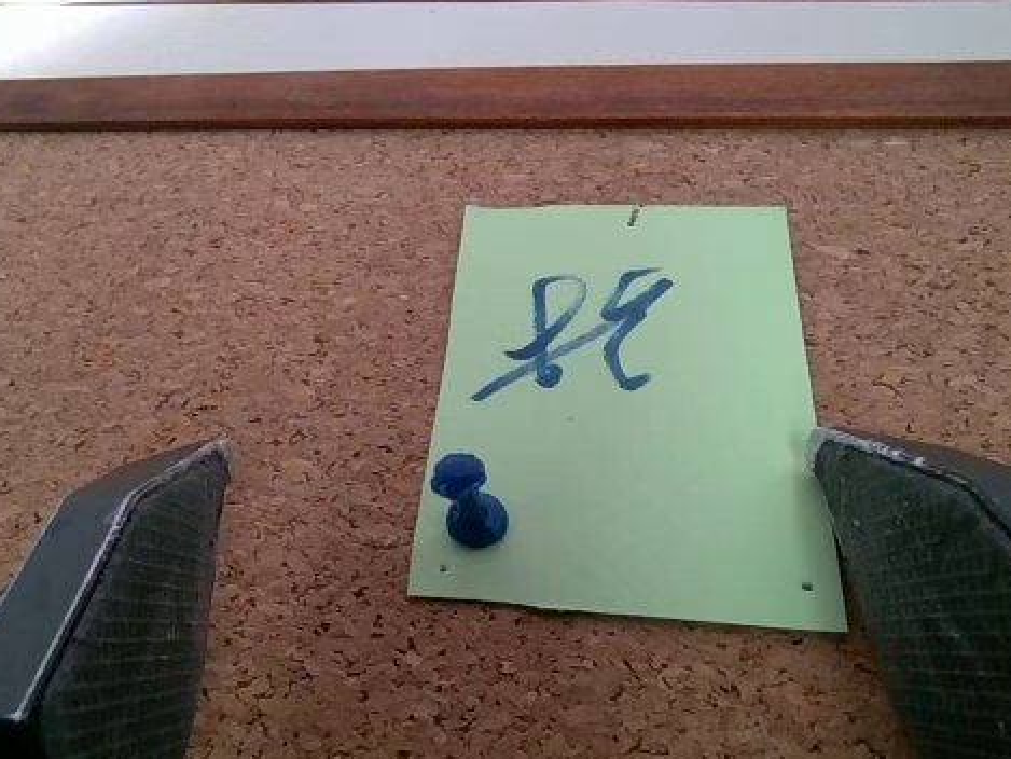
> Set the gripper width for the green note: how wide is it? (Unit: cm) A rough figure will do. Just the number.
5
